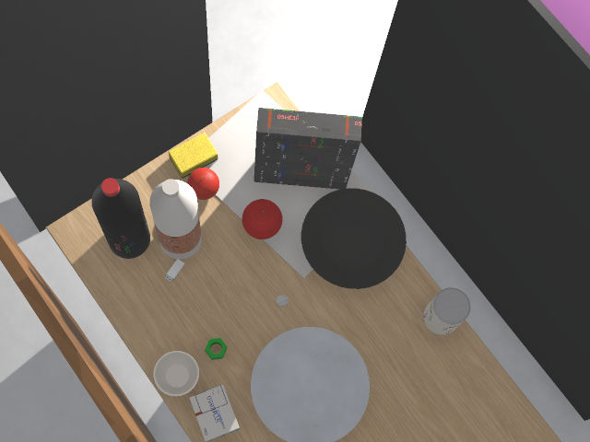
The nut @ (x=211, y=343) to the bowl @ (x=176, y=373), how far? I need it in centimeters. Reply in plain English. I'd say 9 cm.
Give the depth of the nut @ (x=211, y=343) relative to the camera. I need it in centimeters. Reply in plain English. It's 185 cm away.
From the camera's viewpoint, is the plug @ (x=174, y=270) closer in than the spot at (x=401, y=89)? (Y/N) Y
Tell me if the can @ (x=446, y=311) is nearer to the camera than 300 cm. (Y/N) Y
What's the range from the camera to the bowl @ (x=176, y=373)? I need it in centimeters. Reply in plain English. 184 cm, roughly.
